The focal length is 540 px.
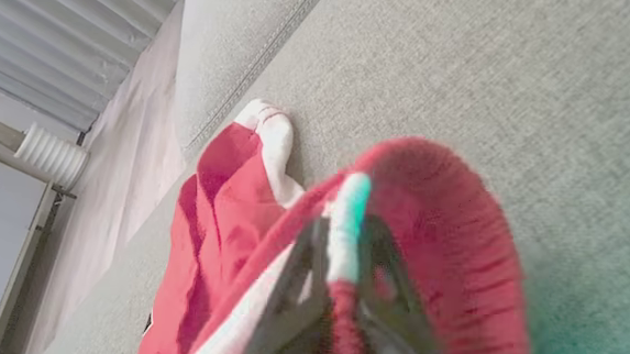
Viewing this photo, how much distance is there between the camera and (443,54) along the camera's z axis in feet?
0.582

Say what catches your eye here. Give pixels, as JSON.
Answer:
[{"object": "garment", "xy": [448, 235]}]

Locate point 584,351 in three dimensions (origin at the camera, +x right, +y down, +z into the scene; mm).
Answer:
(51, 33, 99)

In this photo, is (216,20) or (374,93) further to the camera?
(216,20)

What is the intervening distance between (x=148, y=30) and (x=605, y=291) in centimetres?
391.3

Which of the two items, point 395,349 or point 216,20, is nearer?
point 395,349

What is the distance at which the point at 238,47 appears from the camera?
53.9cm

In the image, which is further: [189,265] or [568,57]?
[189,265]

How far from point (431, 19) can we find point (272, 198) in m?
0.086

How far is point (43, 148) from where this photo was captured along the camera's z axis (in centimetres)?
320.8

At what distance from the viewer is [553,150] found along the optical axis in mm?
125

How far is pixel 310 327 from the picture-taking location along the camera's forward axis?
2.98 inches

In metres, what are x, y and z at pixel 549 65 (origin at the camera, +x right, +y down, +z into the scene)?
(0.061, -0.029, 0.139)

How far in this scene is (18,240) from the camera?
102.03 inches

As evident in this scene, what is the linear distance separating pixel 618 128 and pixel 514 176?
2.6 cm

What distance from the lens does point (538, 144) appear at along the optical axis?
0.129 m

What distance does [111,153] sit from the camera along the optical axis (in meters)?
2.837

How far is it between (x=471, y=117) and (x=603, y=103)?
0.124 feet
